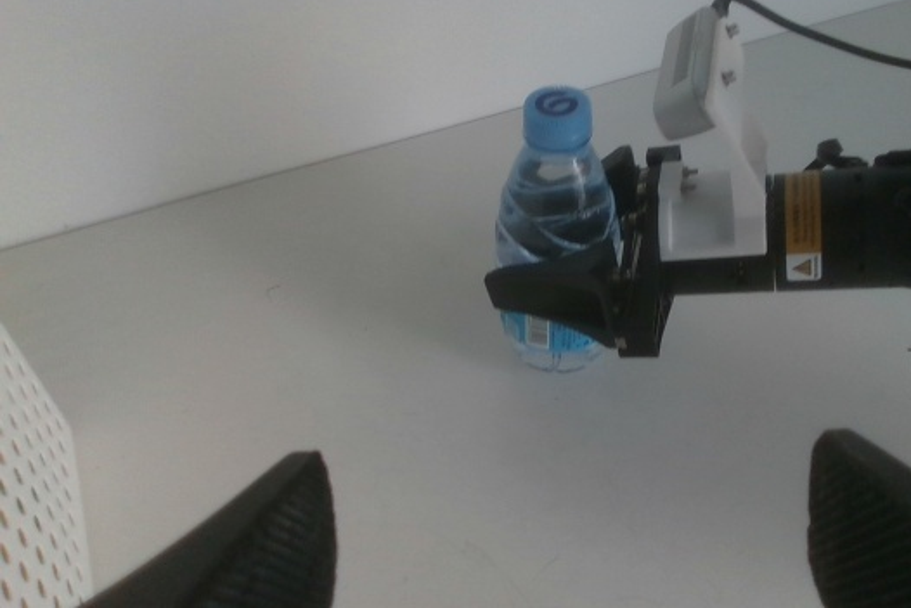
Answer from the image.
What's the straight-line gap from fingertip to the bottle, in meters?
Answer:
The bottle is located 0.260 m from the end effector's fingertips.
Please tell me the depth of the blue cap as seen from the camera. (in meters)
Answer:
Looking through the camera, the blue cap is about 0.353 m away.
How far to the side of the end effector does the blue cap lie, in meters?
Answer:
The left/right gap between the gripper fingers and the blue cap measures 0.002 m left.
